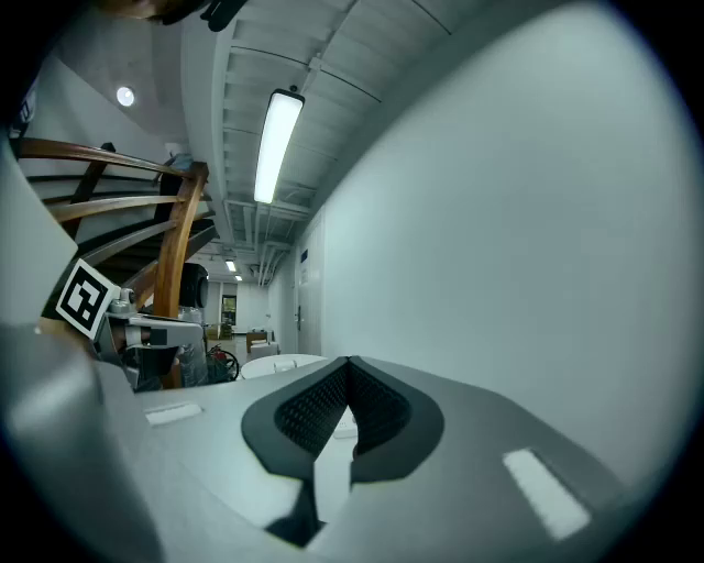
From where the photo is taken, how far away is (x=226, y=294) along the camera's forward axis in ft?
13.043

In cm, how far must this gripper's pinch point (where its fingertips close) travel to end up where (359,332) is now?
85.1

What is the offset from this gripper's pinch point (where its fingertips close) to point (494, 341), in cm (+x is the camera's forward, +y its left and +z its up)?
(25.9, -40.6, -12.1)

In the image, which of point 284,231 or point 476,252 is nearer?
point 476,252

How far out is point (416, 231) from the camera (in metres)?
0.632

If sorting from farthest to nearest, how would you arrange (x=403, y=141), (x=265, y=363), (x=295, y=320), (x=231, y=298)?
(x=231, y=298) > (x=295, y=320) > (x=265, y=363) > (x=403, y=141)

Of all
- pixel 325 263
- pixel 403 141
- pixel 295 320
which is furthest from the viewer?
pixel 295 320

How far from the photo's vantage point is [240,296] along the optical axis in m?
3.981

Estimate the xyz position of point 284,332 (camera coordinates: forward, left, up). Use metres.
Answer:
(2.890, 1.222, -0.991)

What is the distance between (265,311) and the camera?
4.127m

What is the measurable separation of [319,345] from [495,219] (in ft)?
4.728

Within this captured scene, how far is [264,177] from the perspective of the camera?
1194 millimetres

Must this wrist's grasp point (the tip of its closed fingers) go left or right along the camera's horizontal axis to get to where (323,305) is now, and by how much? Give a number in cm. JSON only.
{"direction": "left", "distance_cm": 21.5}

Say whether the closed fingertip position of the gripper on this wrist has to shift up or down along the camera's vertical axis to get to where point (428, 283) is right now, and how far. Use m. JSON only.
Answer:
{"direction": "up", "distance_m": 0.038}

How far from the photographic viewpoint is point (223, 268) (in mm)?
3632

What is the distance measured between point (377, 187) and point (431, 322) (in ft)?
2.427

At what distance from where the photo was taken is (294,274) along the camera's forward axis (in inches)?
92.75

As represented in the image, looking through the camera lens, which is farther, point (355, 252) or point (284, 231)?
point (284, 231)

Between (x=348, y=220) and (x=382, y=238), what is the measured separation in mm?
403

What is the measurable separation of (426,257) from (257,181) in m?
1.479

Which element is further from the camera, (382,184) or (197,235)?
(197,235)

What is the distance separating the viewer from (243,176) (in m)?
1.478

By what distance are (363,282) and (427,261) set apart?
402mm

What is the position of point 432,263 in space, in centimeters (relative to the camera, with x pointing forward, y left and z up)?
(56.4, -29.5, 5.6)

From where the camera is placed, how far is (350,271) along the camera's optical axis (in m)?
1.045

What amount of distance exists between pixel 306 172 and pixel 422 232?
1.525 meters

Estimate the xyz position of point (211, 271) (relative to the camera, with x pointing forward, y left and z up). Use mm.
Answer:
(3553, 3542, 201)
